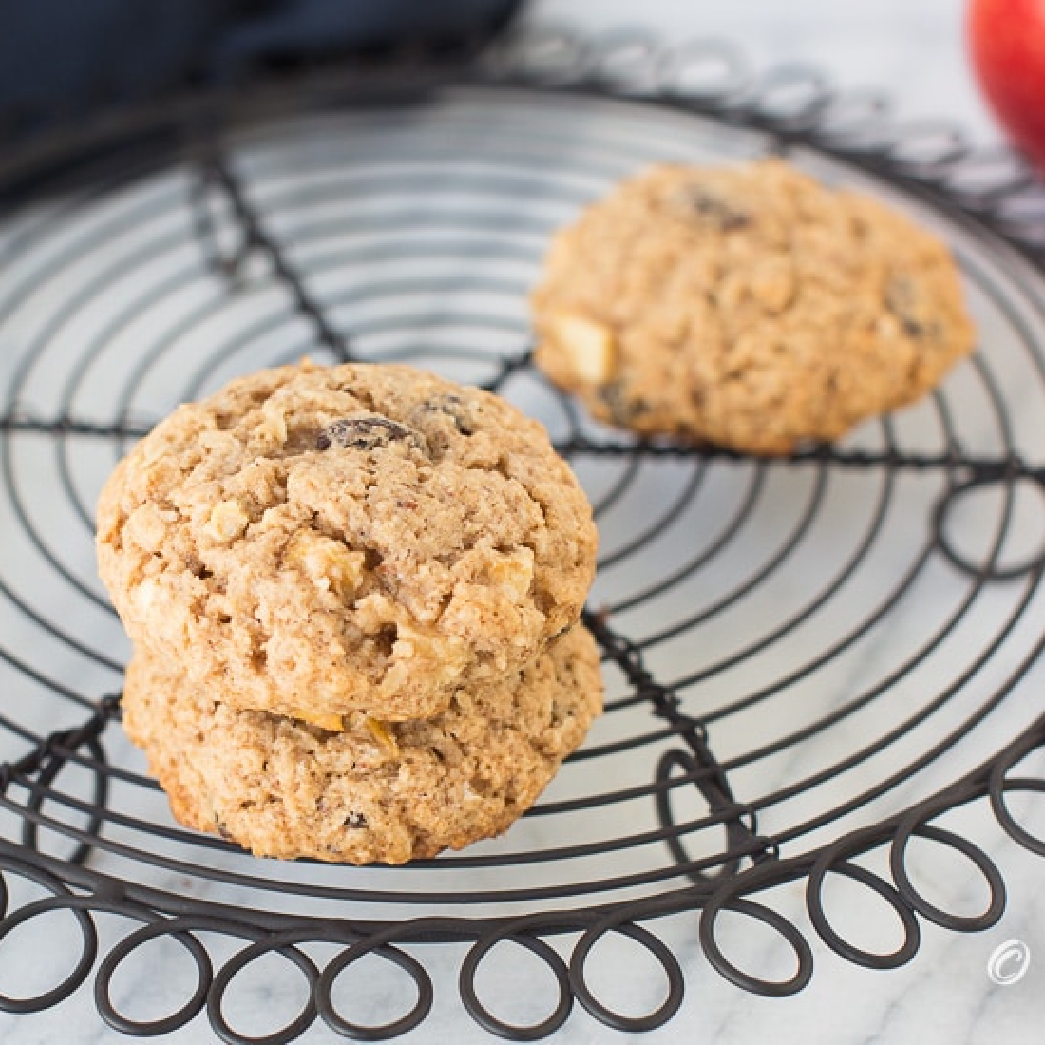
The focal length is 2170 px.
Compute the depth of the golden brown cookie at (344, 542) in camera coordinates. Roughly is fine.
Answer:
Looks like 29 cm.
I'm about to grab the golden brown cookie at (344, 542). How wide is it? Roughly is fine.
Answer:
roughly 7 cm
